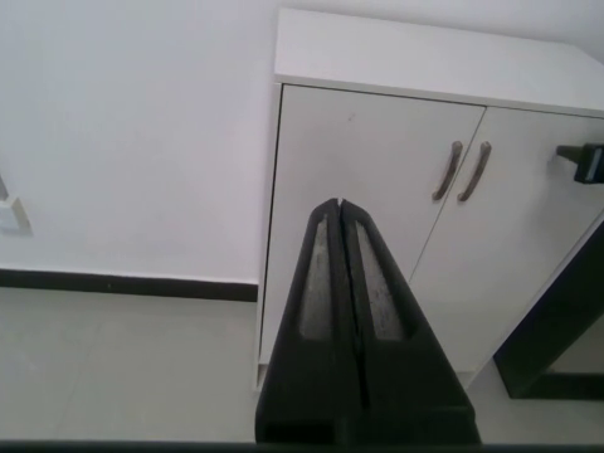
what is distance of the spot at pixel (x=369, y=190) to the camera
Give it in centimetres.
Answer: 53.1 cm
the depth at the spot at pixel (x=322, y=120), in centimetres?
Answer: 45.7 cm
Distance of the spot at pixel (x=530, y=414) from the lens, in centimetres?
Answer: 97.9 cm
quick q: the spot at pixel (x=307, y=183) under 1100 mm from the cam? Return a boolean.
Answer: true
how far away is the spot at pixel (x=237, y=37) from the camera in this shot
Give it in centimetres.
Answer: 66.1 cm
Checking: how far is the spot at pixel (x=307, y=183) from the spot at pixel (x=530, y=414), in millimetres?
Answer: 878 mm
